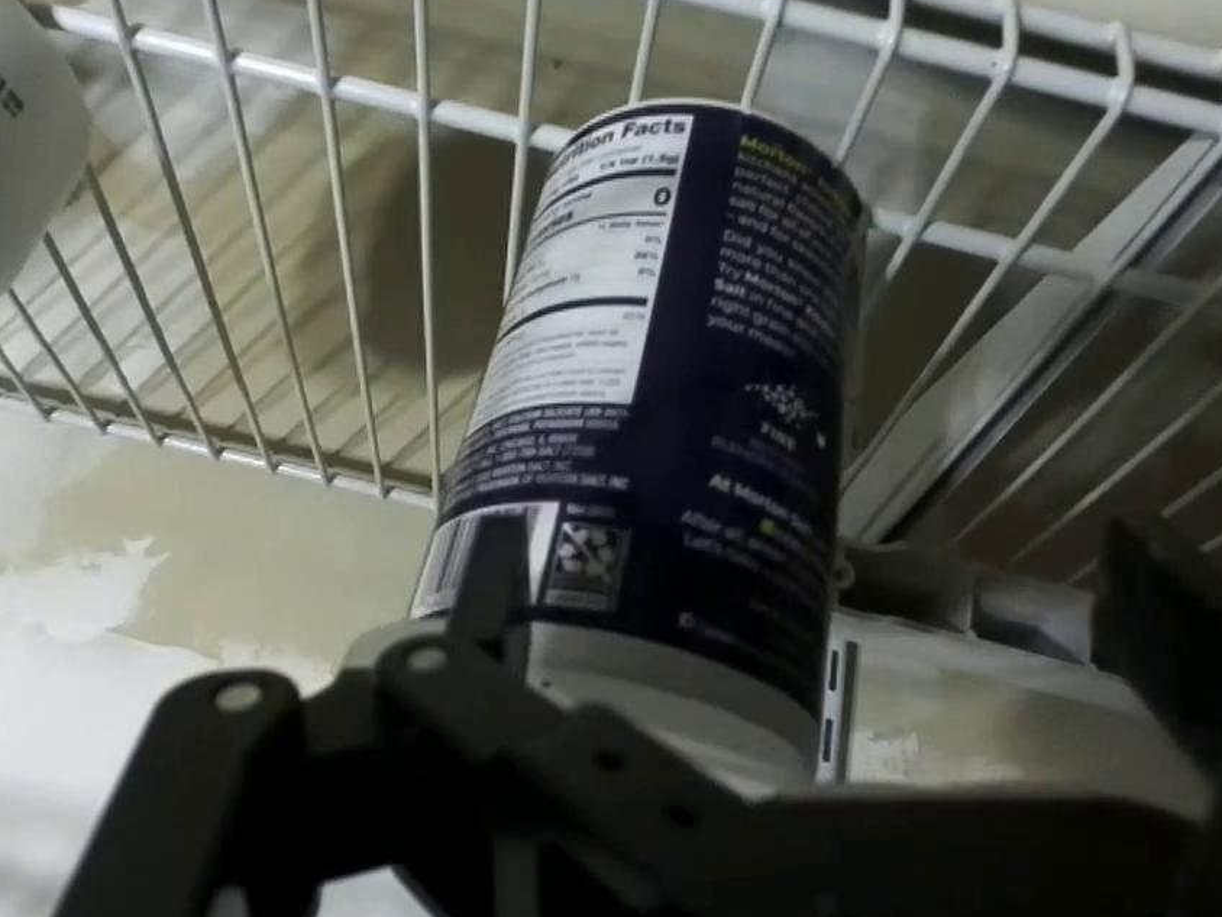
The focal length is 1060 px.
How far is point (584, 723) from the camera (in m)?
0.096
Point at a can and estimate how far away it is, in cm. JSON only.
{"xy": [653, 438], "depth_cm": 19.8}
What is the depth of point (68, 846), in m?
0.414
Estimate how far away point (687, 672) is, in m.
0.180
